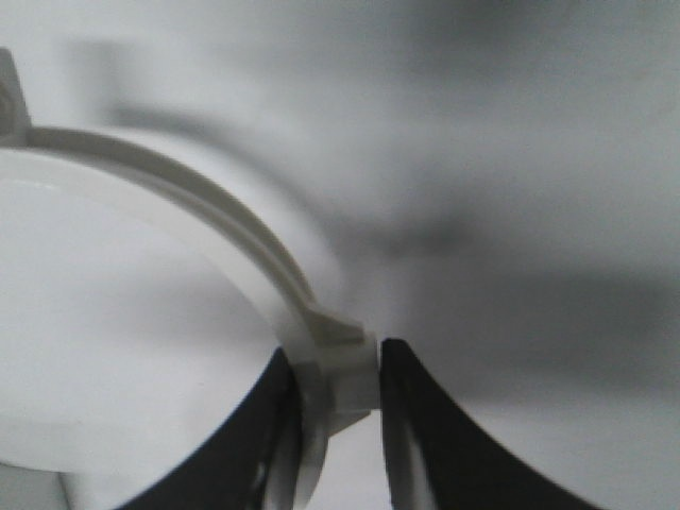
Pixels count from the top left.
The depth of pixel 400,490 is 6.9 centimeters.
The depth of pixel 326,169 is 13.7 centimeters.
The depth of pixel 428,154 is 13.5 centimeters.
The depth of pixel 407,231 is 14.3 centimeters.
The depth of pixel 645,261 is 14.5 centimeters.
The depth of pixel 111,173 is 9.2 centimeters.
